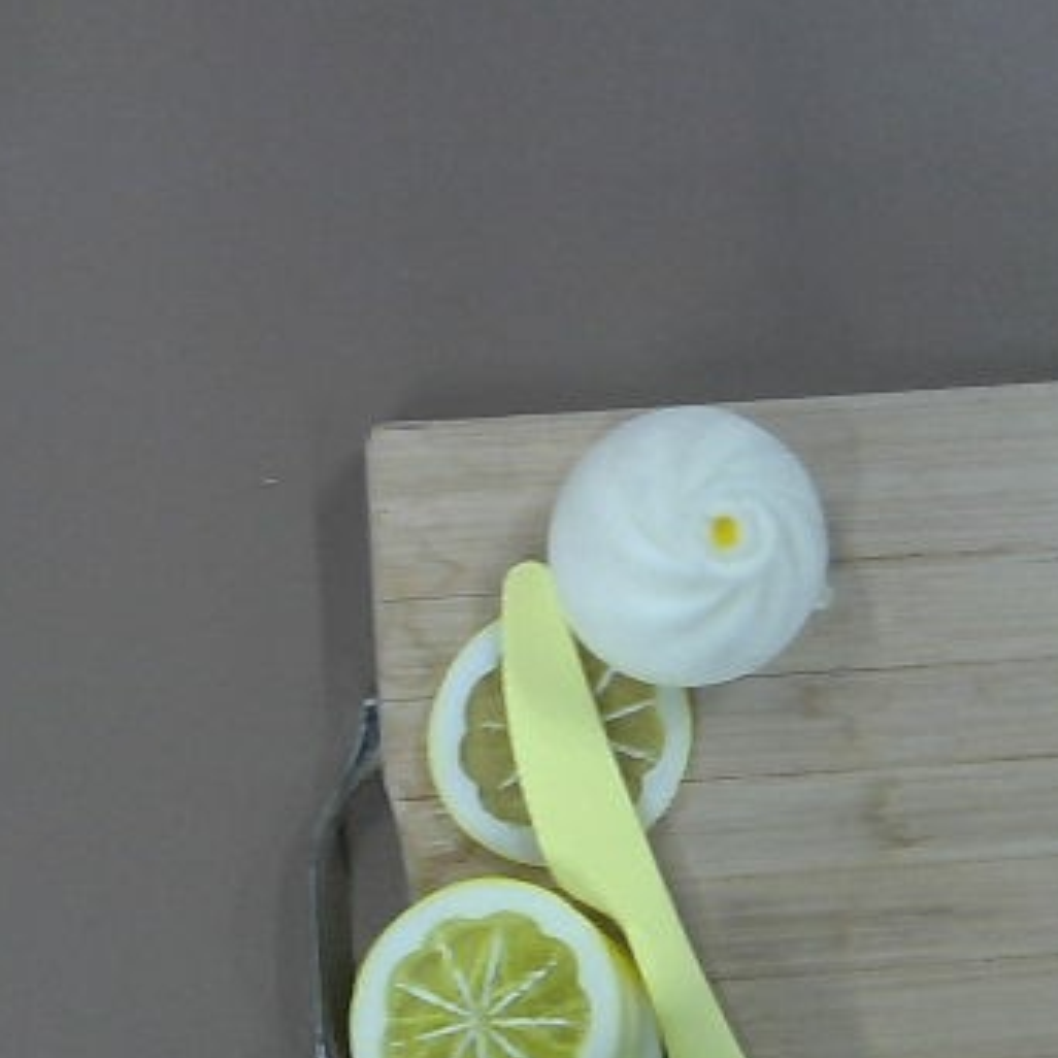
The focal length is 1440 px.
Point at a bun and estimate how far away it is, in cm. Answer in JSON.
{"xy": [688, 542], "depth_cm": 28.9}
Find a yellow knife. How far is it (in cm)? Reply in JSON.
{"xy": [610, 895], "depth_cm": 31.4}
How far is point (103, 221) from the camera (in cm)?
34.1
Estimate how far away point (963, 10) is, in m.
0.355
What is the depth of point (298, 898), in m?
0.335
